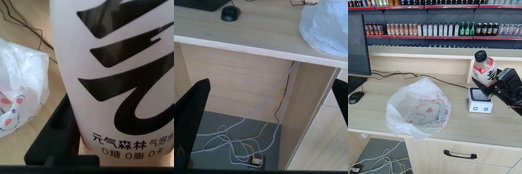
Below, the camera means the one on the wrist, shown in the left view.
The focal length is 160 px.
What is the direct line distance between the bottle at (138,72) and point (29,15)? about 78.4 cm
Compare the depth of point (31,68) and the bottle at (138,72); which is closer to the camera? the bottle at (138,72)
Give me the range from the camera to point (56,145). about 7.3 cm
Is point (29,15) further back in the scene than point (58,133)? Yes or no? yes
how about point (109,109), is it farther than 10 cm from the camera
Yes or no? no
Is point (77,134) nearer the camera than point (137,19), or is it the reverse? point (137,19)
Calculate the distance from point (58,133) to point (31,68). about 29.2 cm
